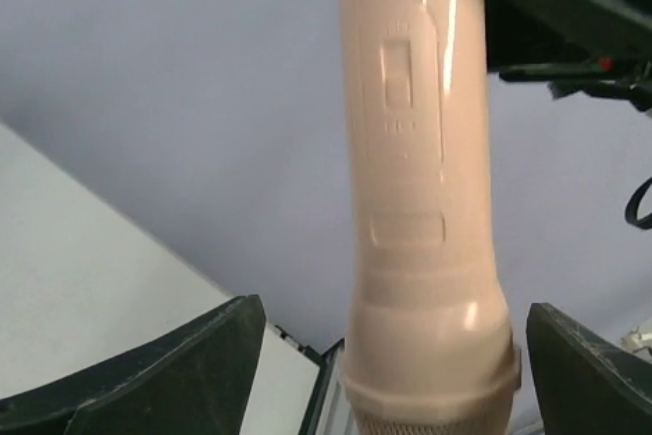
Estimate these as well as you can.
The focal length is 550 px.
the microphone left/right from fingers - Right 0.010 m
